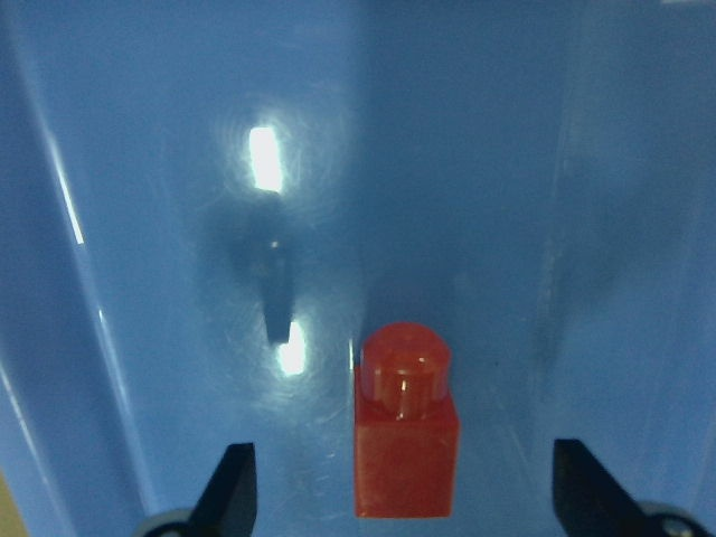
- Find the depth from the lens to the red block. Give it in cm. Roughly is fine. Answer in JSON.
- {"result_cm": 15}
